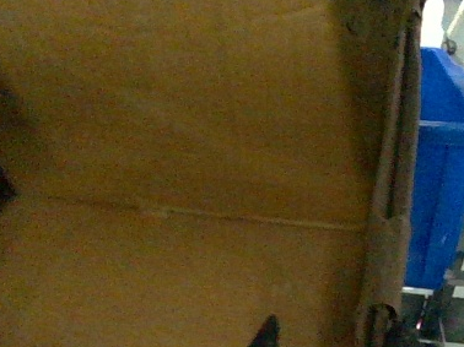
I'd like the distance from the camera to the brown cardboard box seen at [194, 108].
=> Estimated at 296 mm.
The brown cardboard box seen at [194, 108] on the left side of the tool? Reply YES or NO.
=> YES
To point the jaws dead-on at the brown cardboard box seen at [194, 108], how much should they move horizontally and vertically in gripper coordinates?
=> It's 67 mm left and 22 mm down.
